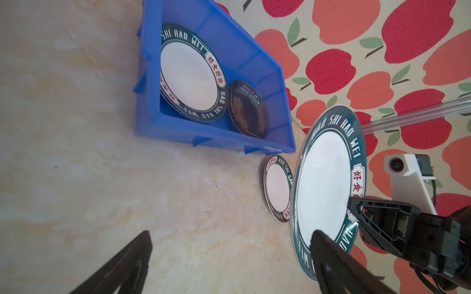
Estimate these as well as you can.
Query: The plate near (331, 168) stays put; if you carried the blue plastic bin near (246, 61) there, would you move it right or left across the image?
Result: right
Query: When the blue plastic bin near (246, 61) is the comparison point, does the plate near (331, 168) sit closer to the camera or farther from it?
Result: closer
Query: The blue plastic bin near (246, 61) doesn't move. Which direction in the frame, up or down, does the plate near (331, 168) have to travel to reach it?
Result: up
